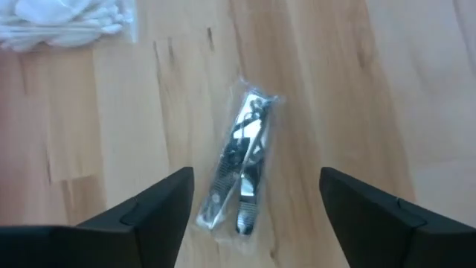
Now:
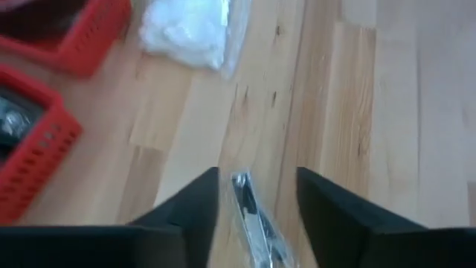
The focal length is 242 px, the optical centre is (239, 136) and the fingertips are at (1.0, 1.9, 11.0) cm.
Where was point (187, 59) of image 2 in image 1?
[73, 36]
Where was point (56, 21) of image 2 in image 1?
out of view
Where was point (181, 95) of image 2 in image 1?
[89, 89]
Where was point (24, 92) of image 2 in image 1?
out of view
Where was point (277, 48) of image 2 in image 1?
out of view
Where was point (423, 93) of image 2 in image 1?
out of view
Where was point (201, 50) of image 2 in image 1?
[76, 16]
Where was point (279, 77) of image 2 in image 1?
[208, 5]
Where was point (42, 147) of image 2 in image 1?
out of view
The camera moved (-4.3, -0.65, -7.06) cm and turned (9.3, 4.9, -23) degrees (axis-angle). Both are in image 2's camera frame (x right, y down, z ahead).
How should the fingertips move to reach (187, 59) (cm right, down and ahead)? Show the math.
Match in image 1: (73, 36)
Lens distortion: small
Without the rotation = (73, 36) rotated by (-9.3, -4.9, 23) degrees = (100, 16)
Shift in x = 100 - 187 = -87 px
Pixels from centre = 100 - 239 = -139 px
Depth = (focal length * move right - pixels from centre * move ahead) / shift = (242 * (-4.3) - (-139) * (-7.06)) / (-87) = (-1040.6 - 981.34) / (-87) = -2021.94 / (-87) = 23.2 cm
Right of the camera = (x - centre x) * depth / focal length = (187 - 239) * 23.2 / 242 = -5.0 cm
Down from the camera = (y - centre y) * depth / focal length = (59 - 136) * 23.2 / 242 = -7.4 cm
From the fingertips = (right, down, depth) - fingertips = (-5.0, -7.4, 23.2) - (1.0, 1.9, 11.0) = (-6.0, -9.3, 12.2) cm
Between the fingers? no
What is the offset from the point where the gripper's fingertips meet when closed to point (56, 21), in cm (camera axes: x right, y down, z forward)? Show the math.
Match in image 1: out of view, so can't triangulate
Depth by eye: about 23.1 cm
Right of the camera: about -17.7 cm
Down from the camera: about -11.2 cm
From the fingertips = (right, down, depth) - fingertips = (-17.7, -11.2, 23.1) - (1.0, 1.9, 11.0) = (-18.7, -13.1, 12.1) cm
Between the fingers? no
